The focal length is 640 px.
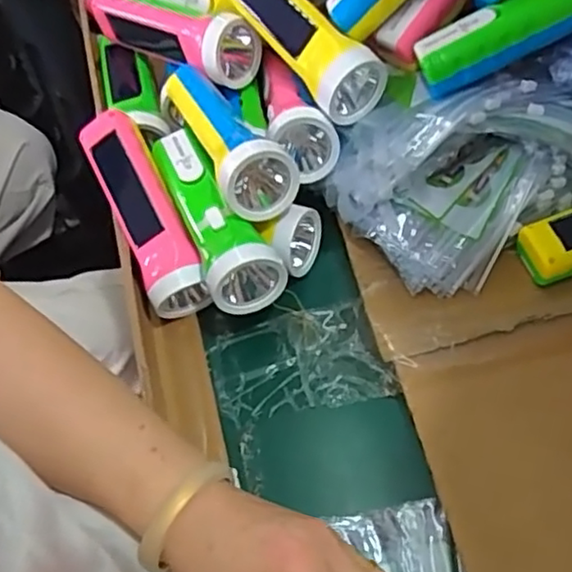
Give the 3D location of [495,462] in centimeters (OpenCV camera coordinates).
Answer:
(14.1, 11.8, 40.3)

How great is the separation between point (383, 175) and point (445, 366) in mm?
146

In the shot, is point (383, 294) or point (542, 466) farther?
point (383, 294)

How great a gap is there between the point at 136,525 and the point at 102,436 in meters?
0.051

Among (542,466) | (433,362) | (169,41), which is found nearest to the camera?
(542,466)

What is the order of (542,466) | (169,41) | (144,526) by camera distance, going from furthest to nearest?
(169,41)
(542,466)
(144,526)

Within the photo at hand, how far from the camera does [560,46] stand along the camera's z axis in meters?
0.470

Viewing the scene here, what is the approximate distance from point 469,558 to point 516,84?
330mm

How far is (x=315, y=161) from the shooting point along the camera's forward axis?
505mm

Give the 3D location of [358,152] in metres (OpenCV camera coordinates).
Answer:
(0.056, -0.098, 0.491)

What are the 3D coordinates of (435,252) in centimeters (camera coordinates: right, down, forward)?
(11.0, -2.3, 46.1)

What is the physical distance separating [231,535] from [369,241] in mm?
253

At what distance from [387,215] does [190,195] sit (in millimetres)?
150

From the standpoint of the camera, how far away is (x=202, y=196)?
0.503 metres

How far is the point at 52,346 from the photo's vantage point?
383 millimetres

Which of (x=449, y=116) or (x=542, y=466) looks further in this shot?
(x=449, y=116)

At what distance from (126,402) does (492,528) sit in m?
0.238

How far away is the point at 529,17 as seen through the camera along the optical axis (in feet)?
1.466

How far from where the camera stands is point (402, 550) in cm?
37.3

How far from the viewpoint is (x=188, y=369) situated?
49.6cm

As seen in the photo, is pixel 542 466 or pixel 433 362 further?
pixel 433 362

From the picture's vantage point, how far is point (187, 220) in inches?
19.28

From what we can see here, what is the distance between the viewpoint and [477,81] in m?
0.468
